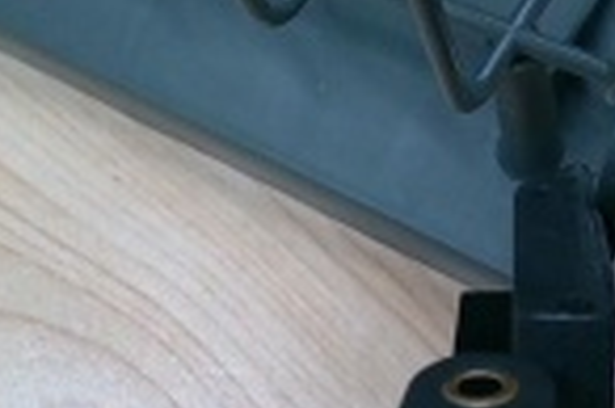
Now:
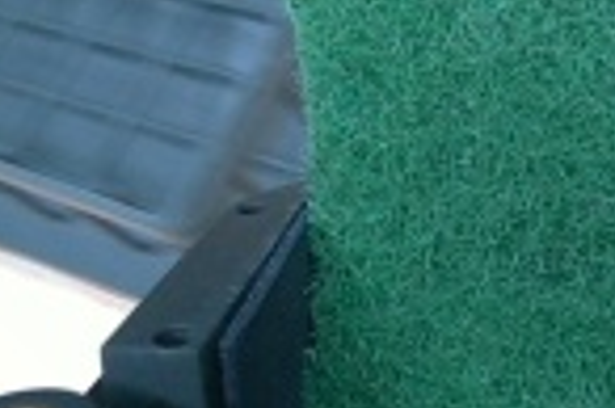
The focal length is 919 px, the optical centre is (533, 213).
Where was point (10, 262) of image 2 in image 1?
out of view
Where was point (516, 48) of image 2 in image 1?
out of view
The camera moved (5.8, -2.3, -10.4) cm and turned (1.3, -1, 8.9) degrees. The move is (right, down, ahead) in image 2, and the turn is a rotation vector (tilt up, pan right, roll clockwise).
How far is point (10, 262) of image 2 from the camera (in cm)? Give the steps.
Match in image 1: out of view, so can't triangulate
Depth ≈ 27.2 cm
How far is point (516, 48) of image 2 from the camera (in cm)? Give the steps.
Match in image 1: out of view, so can't triangulate
Depth ≈ 8.2 cm
